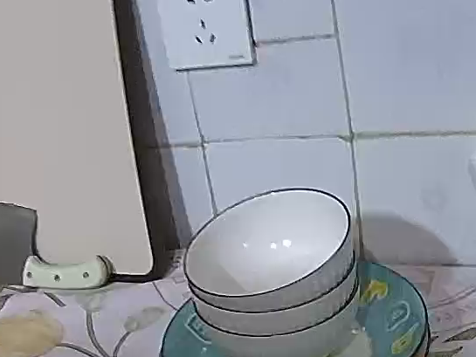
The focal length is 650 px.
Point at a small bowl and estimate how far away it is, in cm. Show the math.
Location: (281, 248)
Opposite edges: (186, 281), (354, 225)
Size in pixels = sqrt((354 - 186)^2 + (281 - 225)^2) = 177 px
Real size: about 11.9 cm
Distance from the camera = focal length * real size / size in pixels = 650 * 11.9 / 177 = 43.7 cm
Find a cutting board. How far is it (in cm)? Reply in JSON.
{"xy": [24, 20], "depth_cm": 58.4}
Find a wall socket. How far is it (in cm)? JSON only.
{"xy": [203, 12], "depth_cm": 55.9}
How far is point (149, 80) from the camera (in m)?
0.61
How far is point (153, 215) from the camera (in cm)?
63.9
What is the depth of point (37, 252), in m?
0.68
